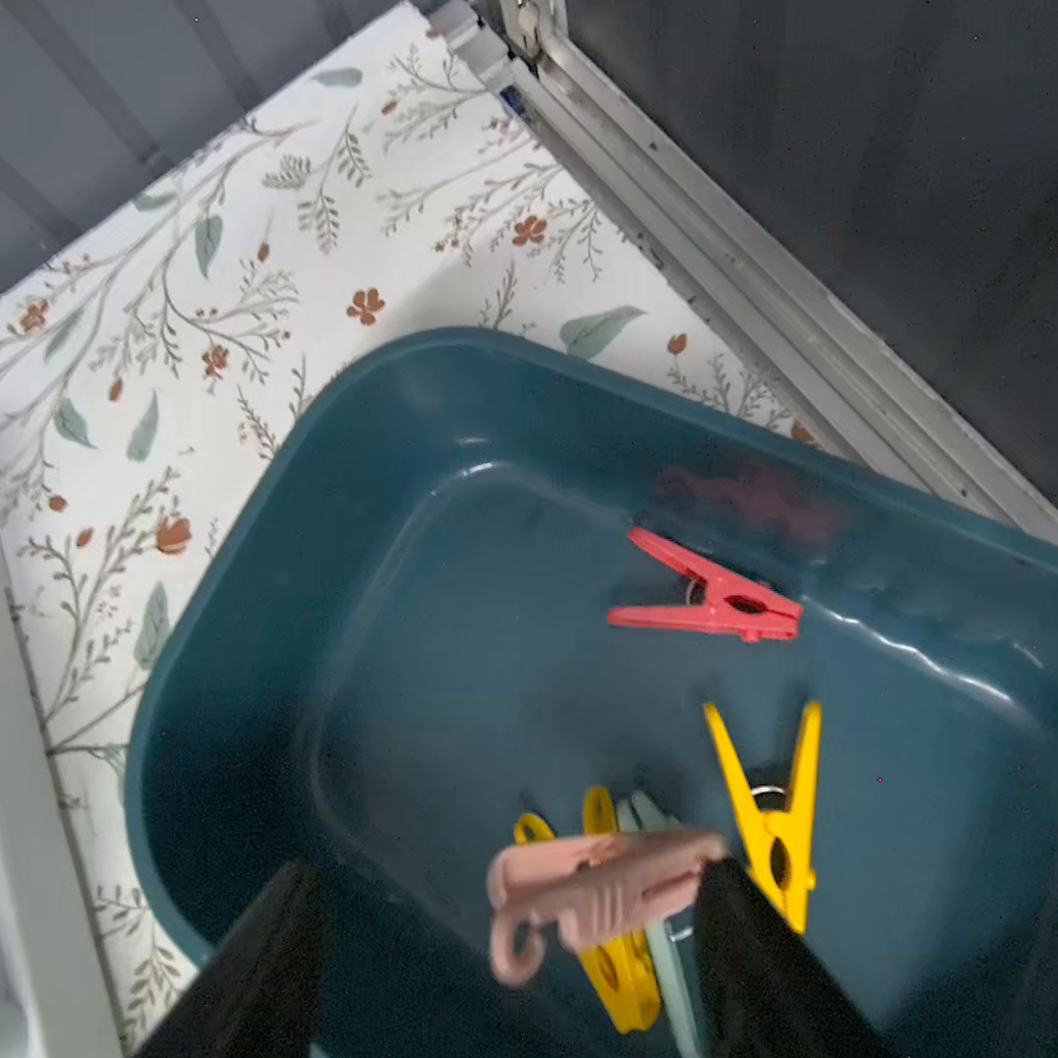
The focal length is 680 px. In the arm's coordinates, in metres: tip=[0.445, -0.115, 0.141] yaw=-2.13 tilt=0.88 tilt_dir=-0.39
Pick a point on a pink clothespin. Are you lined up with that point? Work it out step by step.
Pink clothespin: pixel (587, 884)
Going straight down, the gripper lands at: (576, 875)
Offset right in the image ≈ 0.002 m
Offset up in the image ≈ -0.002 m
Image right, in the arm's axes = (cos(yaw), sin(yaw)) = (cos(-2.13), sin(-2.13)) = (-0.531, -0.848)
Image up, in the arm's axes = (-sin(yaw), cos(yaw)) = (0.848, -0.531)
Move = offset right × image right + offset up × image up = 0.002 × (-0.531, -0.848) + (-0.002) × (0.848, -0.531) = (-0.003, -0.001) m
Target = tip + move = (0.445, -0.115) + (-0.003, -0.001) = (0.442, -0.116) m
Length of the move = √((-0.003)² + (-0.001)²) = 0.003 m
Lined up (within 0.02 m)? 0.003 < 0.02, so yes
